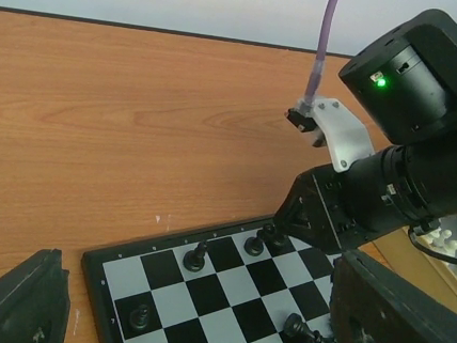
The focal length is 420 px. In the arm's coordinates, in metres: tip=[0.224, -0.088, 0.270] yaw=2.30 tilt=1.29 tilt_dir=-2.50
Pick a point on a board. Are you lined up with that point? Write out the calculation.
Board: pixel (216, 322)
Where the gripper would land if lowered straight down: below the image
Offset right in the image ≈ 0.091 m
Offset up in the image ≈ 0.100 m
Image right, in the arm's axes = (cos(yaw), sin(yaw)) = (cos(2.30), sin(2.30)) = (-0.666, 0.746)
Image up, in the arm's axes = (-sin(yaw), cos(yaw)) = (-0.746, -0.666)
Move = offset right × image right + offset up × image up = 0.091 × (-0.666, 0.746) + 0.100 × (-0.746, -0.666) = (-0.135, 0.001) m
Target = tip + move = (0.224, -0.088) + (-0.135, 0.001) = (0.089, -0.087) m
Distance to move = √((-0.135)² + 0.001²) = 0.135 m
Lined up (within 0.02 m)? 0.135 ≥ 0.02, so no
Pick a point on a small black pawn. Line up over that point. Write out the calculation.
Small black pawn: pixel (194, 258)
Where the gripper would land if lowered straight down: below the image
Offset right in the image ≈ 0.069 m
Offset up in the image ≈ 0.149 m
Image right, in the arm's axes = (cos(yaw), sin(yaw)) = (cos(2.30), sin(2.30)) = (-0.666, 0.746)
Image up, in the arm's axes = (-sin(yaw), cos(yaw)) = (-0.746, -0.666)
Move = offset right × image right + offset up × image up = 0.069 × (-0.666, 0.746) + 0.149 × (-0.746, -0.666) = (-0.157, -0.048) m
Target = tip + move = (0.224, -0.088) + (-0.157, -0.048) = (0.067, -0.136) m
Distance to move = √((-0.157)² + (-0.048)²) = 0.164 m
Lined up already (within 0.02 m)? 0.164 ≥ 0.02, so no
